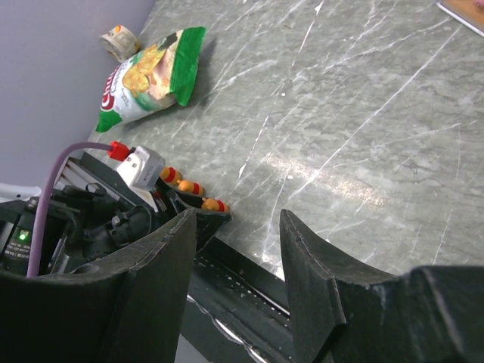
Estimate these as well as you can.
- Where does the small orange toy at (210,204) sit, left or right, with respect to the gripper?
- Left
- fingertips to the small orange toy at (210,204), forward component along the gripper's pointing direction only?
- ~17.8 centimeters
